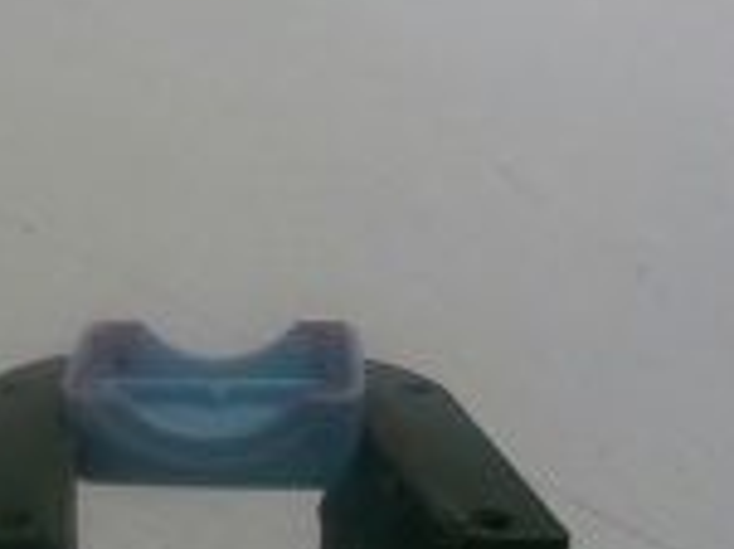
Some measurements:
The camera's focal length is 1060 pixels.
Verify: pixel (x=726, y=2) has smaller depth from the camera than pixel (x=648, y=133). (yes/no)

No

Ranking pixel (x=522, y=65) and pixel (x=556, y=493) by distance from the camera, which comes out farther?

pixel (x=522, y=65)

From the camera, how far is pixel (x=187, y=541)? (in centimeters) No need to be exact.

16

